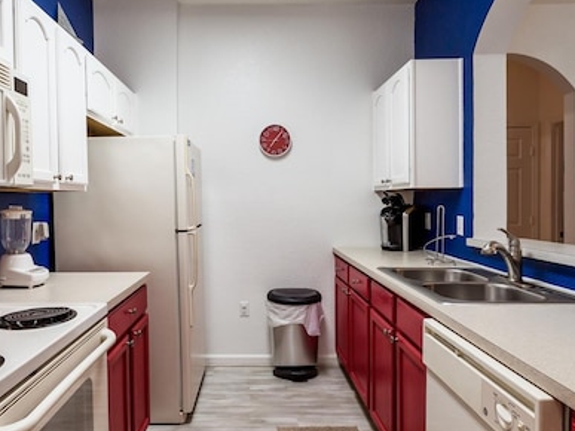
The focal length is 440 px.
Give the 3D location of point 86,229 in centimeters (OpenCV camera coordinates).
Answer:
(-113, 8, 240)

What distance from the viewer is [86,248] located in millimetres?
2397

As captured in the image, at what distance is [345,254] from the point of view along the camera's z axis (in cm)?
301

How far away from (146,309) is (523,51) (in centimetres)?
319

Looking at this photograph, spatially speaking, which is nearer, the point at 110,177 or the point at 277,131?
the point at 110,177

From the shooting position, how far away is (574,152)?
3.75 m

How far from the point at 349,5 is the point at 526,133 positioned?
2419 mm

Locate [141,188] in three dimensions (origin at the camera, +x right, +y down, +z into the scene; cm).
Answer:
(-82, -15, 240)

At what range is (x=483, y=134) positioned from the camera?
257 centimetres

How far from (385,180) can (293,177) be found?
0.69 meters

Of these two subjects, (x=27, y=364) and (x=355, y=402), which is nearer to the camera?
(x=27, y=364)

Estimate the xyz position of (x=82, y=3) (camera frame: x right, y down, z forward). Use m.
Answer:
(-1.44, -1.49, 2.97)

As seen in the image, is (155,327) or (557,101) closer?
(155,327)

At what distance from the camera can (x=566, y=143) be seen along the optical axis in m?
3.80

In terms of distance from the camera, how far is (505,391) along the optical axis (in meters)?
1.09

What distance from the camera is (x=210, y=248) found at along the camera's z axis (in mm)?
3371

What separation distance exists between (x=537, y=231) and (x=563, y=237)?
0.39 meters

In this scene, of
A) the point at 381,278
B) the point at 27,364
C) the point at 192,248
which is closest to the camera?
the point at 27,364

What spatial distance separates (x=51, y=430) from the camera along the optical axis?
3.70 ft

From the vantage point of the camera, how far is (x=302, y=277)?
3.44 metres

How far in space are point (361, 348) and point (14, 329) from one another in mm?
1879

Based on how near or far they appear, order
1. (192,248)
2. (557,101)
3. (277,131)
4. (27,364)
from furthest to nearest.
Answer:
(557,101), (277,131), (192,248), (27,364)

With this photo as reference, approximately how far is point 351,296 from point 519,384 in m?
1.86
